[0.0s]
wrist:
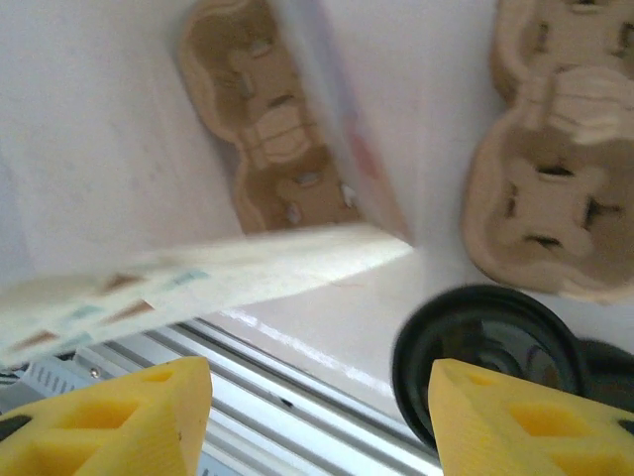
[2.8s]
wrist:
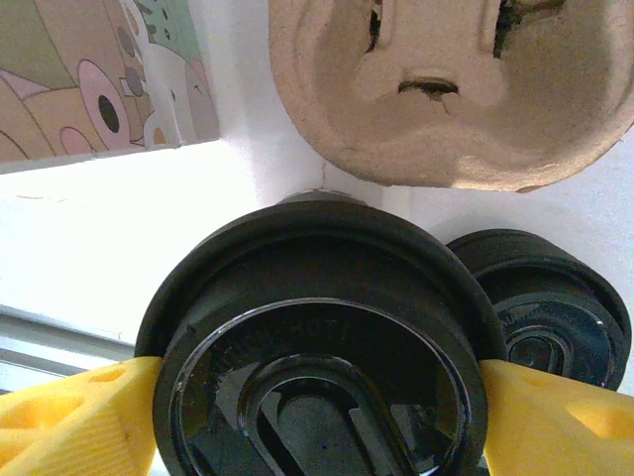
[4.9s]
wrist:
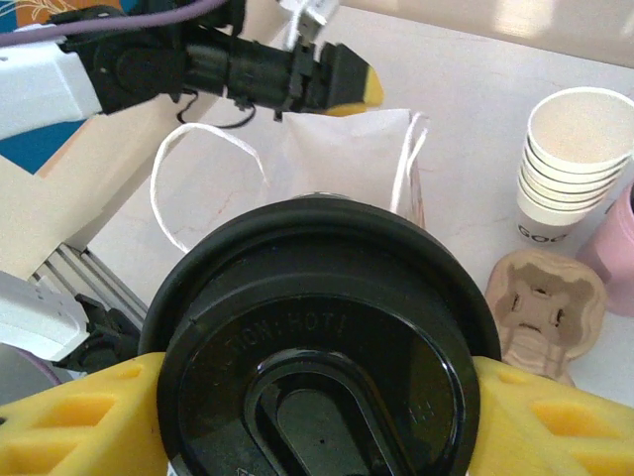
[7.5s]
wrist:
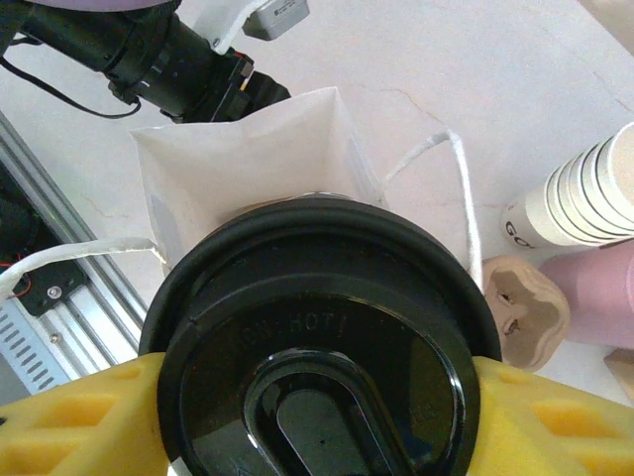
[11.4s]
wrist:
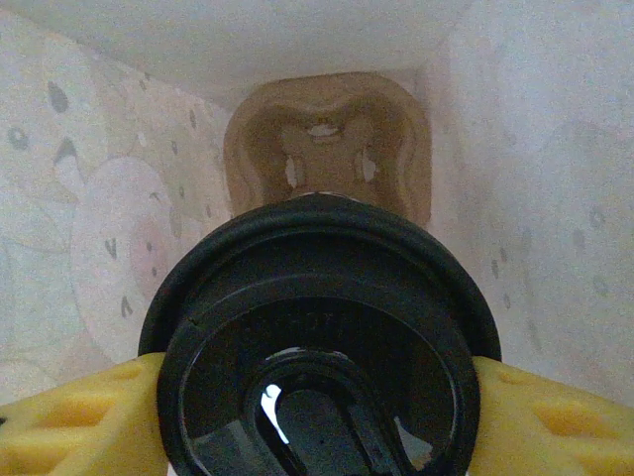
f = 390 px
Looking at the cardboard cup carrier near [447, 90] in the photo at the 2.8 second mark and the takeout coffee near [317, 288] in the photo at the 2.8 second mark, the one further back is the cardboard cup carrier.
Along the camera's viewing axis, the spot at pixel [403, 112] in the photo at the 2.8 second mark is 12.4 cm out.
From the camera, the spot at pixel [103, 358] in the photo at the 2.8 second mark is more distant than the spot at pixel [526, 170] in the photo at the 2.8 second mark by 11.7 cm.
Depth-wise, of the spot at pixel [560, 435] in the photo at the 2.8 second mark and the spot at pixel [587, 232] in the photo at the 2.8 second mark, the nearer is the spot at pixel [560, 435] in the photo at the 2.8 second mark.
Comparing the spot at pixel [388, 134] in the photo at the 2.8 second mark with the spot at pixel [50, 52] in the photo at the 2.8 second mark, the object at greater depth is the spot at pixel [388, 134] in the photo at the 2.8 second mark.
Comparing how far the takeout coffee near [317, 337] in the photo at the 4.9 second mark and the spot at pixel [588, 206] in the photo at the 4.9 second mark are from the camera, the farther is the spot at pixel [588, 206] in the photo at the 4.9 second mark.
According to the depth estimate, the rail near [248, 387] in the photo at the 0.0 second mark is 33.5 cm from the camera.
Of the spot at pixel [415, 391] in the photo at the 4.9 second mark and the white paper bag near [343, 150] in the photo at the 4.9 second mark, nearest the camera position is the spot at pixel [415, 391] in the photo at the 4.9 second mark.
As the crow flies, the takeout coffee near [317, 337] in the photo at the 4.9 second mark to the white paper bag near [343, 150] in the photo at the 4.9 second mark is 27.4 cm.
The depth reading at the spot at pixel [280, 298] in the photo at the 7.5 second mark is 7.1 cm.
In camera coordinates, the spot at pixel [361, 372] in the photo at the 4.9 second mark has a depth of 7.5 cm.
